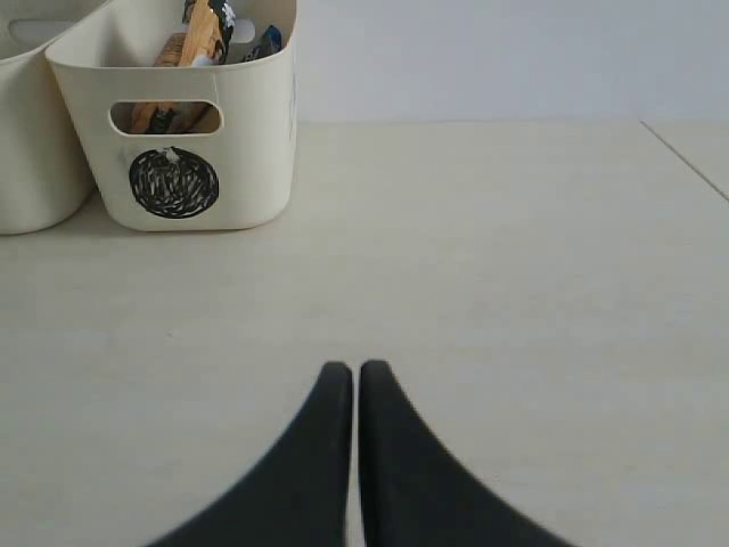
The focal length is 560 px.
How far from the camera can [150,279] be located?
1.406 feet

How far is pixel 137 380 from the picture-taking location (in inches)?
13.73

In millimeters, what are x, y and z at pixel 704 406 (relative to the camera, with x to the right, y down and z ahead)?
(200, 92, 331)

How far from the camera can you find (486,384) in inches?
13.52

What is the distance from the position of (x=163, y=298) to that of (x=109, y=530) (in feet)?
0.564

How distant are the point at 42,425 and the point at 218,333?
0.111 metres

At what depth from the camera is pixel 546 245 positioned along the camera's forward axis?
0.462 meters

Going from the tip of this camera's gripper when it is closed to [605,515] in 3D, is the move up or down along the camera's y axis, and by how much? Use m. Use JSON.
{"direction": "down", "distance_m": 0.099}

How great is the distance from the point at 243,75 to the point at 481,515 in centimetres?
37.5

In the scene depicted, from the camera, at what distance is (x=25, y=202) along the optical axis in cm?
45.8

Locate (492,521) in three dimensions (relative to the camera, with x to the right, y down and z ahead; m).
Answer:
(0.015, 0.031, 0.064)

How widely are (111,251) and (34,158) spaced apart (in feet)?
0.299

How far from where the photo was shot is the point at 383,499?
0.069 m

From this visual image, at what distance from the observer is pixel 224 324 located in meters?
0.389

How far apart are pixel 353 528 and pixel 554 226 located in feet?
1.045

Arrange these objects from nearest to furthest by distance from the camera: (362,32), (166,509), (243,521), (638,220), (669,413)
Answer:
1. (243,521)
2. (166,509)
3. (669,413)
4. (638,220)
5. (362,32)

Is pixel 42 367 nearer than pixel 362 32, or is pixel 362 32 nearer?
pixel 42 367

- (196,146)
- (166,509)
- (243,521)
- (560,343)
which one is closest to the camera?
(243,521)

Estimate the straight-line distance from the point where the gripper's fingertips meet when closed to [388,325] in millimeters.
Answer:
268

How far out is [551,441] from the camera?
31.2cm

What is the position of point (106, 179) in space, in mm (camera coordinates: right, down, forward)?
(-202, -55, 446)

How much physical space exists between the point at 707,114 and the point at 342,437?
2.417 feet

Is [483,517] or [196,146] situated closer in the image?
[483,517]

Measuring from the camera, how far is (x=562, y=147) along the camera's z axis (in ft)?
2.008

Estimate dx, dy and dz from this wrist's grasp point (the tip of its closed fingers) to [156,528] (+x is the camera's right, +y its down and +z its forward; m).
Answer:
(-0.099, 0.103, 0.154)

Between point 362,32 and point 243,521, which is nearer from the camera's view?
point 243,521

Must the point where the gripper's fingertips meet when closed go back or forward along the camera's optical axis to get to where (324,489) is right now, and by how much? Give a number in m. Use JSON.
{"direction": "back", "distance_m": 0.049}
